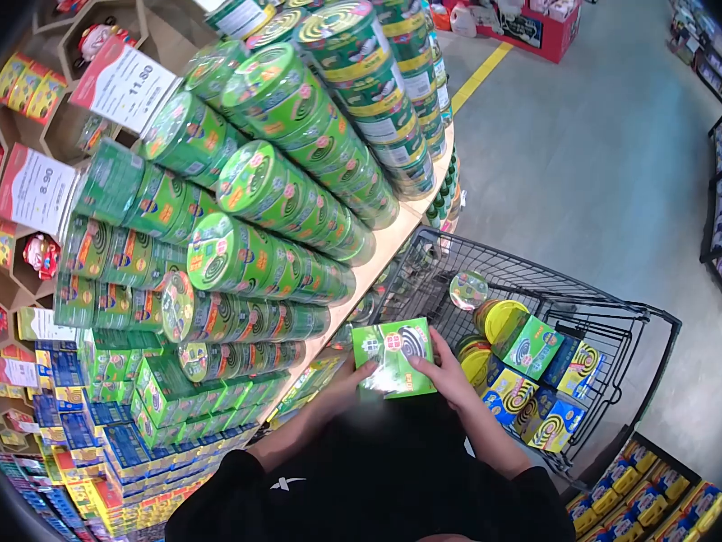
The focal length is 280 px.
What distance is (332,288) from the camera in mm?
733

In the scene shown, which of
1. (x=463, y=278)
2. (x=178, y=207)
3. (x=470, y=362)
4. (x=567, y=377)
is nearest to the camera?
(x=178, y=207)

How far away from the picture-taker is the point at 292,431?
1.323ft

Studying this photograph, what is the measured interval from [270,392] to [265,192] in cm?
68.3

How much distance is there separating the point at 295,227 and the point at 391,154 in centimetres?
30.0

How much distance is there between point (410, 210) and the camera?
0.844 m

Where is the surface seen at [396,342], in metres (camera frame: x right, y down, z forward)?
(0.060, 0.121, 0.455)

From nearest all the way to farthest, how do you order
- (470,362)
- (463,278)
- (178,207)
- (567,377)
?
1. (178,207)
2. (567,377)
3. (470,362)
4. (463,278)

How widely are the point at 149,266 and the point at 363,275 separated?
0.604 meters

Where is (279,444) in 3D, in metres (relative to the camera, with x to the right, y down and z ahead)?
(-0.140, 0.292, 0.387)

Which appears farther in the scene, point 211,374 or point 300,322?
point 300,322

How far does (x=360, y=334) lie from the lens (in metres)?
0.471

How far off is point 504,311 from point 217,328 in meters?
0.688

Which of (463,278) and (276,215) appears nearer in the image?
(276,215)

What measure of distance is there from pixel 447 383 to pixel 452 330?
24.02 inches

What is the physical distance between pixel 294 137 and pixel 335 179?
0.159 m

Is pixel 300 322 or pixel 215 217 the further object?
pixel 300 322

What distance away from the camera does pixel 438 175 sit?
0.808 m

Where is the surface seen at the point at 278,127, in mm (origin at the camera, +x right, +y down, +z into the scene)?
(-125, -215, 364)

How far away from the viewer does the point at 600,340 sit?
53.6 cm

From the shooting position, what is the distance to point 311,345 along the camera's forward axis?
0.873 metres

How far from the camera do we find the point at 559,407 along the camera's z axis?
1.522ft

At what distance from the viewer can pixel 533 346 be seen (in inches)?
21.81
